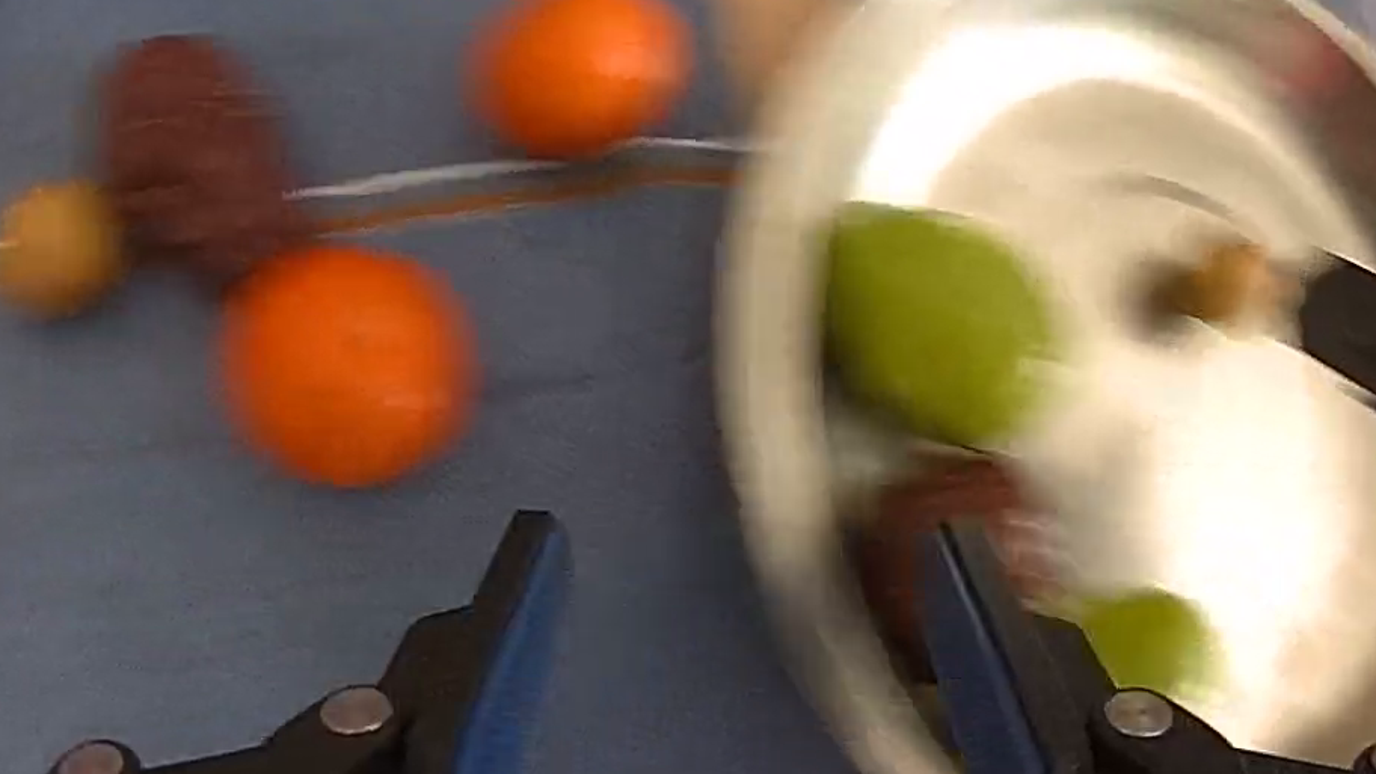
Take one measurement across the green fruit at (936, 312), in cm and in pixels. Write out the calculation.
Actual size ≈ 3.8 cm
Endpoints: (907, 425), (961, 219)
Apparent size = √((961 − 907)² + (425 − 219)²) = 213 px
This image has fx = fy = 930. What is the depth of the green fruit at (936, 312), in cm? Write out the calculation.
Distance from the camera = focal length × actual size ÷ apparent size = 930 × 3.8 ÷ 213 = 16.6 cm
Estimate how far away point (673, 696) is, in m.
0.154
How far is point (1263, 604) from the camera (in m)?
0.188
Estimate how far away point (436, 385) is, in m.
0.139
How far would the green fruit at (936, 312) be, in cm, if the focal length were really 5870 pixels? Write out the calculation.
Distance from the camera = focal length × actual size ÷ apparent size = 5870 × 3.8 ÷ 213 = 104.7 cm
